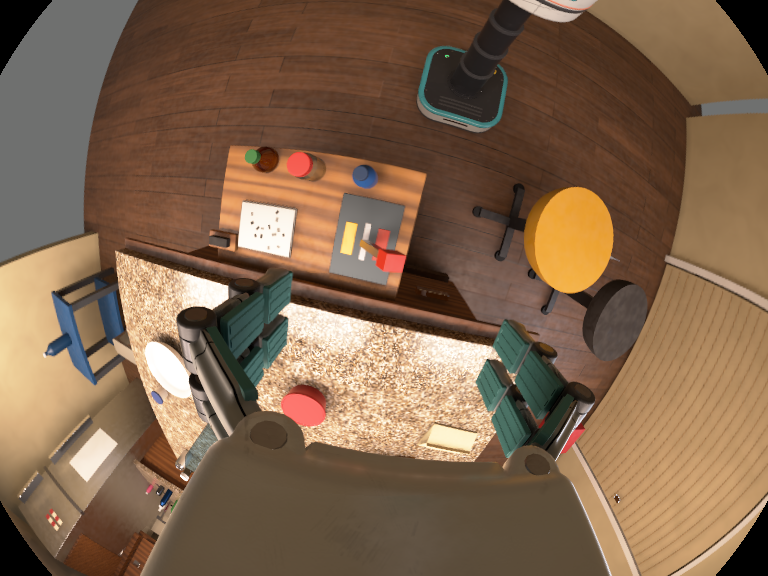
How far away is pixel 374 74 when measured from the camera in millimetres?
1223

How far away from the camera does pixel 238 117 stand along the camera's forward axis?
131.5 centimetres

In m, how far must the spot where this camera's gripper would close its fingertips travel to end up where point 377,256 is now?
0.438

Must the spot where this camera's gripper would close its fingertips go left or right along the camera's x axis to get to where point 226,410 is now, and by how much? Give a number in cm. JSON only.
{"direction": "left", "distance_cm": 4.3}

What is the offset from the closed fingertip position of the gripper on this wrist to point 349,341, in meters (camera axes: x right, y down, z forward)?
(-0.098, 0.119, 0.553)

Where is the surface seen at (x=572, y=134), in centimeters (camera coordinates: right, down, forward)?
(126.7, -103.2, 124.8)

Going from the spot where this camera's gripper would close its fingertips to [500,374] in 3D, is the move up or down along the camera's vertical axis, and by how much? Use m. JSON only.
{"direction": "down", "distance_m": 0.023}

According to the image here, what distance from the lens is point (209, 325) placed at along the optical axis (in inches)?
2.86

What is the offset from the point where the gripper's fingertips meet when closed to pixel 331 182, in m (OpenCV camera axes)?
(-0.147, -0.312, 0.523)

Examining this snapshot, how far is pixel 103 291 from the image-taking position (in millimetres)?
1355

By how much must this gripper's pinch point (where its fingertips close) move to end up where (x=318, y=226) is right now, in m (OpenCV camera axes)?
(-0.188, -0.198, 0.565)

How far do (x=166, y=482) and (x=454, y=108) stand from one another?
3.727 m

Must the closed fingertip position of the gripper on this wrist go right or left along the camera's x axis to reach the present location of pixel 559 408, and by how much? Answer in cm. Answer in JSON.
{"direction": "right", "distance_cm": 5.5}

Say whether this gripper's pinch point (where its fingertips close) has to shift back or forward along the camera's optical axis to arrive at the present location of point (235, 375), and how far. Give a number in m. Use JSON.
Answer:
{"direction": "back", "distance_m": 0.089}

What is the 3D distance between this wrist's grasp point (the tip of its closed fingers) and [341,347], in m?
0.590

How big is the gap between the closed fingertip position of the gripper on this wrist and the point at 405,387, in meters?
0.659

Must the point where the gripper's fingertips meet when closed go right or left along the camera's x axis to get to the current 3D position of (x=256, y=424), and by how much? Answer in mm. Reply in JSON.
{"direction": "left", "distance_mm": 31}

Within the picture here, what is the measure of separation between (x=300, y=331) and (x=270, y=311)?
0.618 metres

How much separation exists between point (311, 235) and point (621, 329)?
1.443 metres

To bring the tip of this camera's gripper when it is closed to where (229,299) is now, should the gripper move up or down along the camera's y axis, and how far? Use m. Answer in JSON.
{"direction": "up", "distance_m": 0.021}
